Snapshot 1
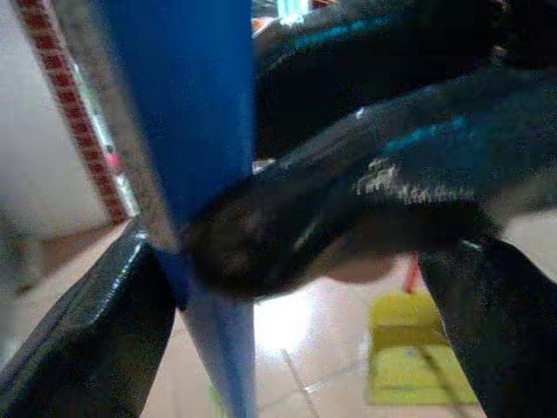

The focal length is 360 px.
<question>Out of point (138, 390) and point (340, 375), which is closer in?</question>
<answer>point (138, 390)</answer>
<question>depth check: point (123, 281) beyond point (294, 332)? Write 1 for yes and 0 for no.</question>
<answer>0</answer>
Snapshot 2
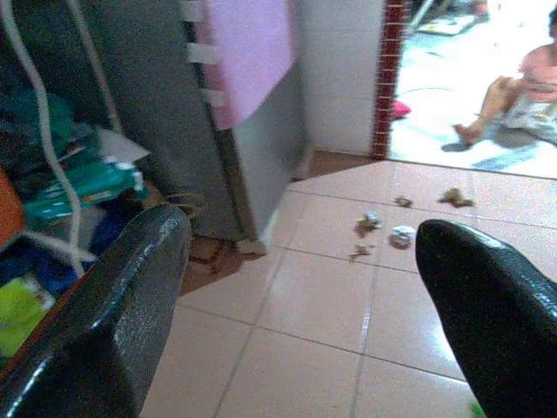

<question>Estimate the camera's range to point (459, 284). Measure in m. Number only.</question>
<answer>0.080</answer>
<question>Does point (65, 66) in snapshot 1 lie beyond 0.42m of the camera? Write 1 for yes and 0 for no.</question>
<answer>1</answer>
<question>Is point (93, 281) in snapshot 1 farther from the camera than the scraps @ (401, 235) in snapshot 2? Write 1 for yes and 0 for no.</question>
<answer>0</answer>
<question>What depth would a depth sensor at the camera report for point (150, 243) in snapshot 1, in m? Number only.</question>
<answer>0.066</answer>
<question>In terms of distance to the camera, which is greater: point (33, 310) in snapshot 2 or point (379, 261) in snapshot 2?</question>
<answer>point (379, 261) in snapshot 2</answer>
